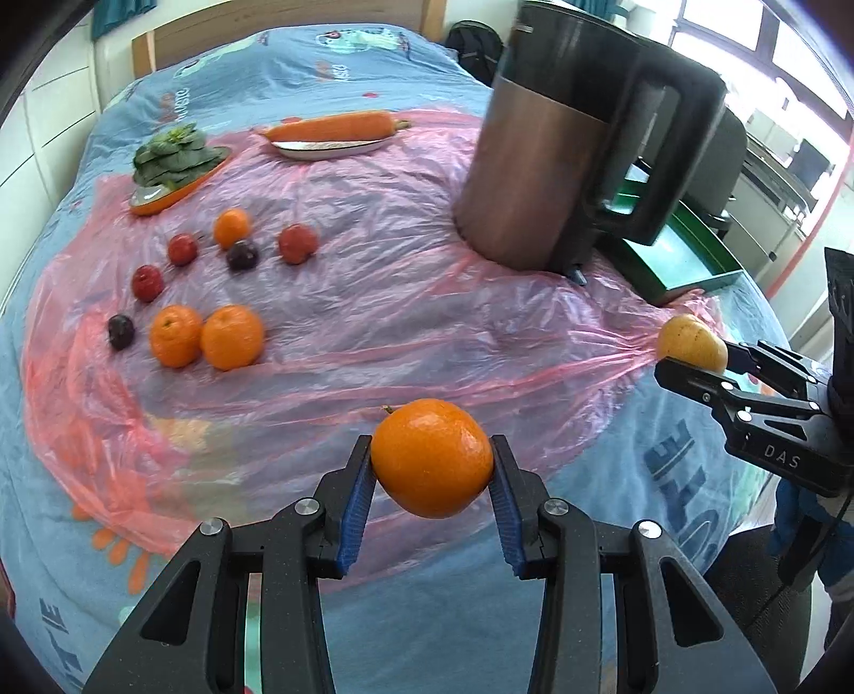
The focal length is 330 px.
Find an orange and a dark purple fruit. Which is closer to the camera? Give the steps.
Orange: pixel (431, 454), depth ≈ 9.7 cm
Dark purple fruit: pixel (241, 256), depth ≈ 23.2 cm
Depths: 9.7 < 23.2
Closer to the camera: orange
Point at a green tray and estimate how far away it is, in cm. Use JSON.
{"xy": [686, 259], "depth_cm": 35.3}
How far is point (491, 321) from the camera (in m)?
0.229
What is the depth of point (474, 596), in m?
0.138
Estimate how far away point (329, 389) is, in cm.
19.0
